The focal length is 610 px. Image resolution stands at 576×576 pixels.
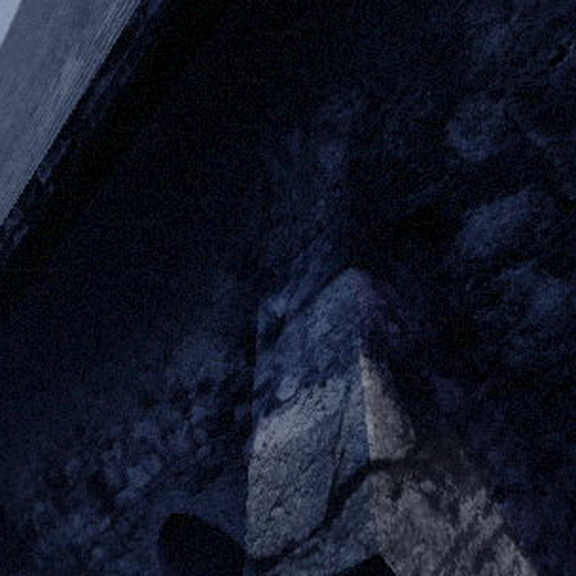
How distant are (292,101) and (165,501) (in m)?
2.69

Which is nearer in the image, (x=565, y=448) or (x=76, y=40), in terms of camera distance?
(x=565, y=448)

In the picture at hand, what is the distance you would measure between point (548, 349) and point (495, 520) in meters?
0.71

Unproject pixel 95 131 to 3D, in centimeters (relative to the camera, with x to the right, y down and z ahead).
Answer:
(-93, -76, 294)

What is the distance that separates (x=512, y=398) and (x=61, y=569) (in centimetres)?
405

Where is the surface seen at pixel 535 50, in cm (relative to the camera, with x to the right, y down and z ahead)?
(92, -88, 220)

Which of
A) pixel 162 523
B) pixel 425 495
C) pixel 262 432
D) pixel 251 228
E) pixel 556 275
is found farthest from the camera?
pixel 162 523

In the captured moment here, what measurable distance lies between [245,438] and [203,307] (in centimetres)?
78

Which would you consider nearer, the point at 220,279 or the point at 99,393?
the point at 220,279

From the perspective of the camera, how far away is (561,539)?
93.5 inches

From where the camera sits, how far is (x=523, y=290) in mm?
2432

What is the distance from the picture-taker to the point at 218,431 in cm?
359

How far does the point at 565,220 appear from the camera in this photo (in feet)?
7.49

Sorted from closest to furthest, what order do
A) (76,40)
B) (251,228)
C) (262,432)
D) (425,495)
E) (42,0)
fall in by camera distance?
(425,495)
(262,432)
(251,228)
(76,40)
(42,0)

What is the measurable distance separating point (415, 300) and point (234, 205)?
42.4 inches

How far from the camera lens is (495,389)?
8.51 ft

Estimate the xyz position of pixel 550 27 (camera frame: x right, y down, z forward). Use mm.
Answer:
(956, -950, 2160)

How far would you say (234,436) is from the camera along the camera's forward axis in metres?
3.53

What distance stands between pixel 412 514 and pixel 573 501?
1033mm

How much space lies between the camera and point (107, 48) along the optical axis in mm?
3717

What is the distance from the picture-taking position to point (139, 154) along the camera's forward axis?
3440 mm

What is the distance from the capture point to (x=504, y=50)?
2.26m

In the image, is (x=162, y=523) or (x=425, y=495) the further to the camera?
(x=162, y=523)
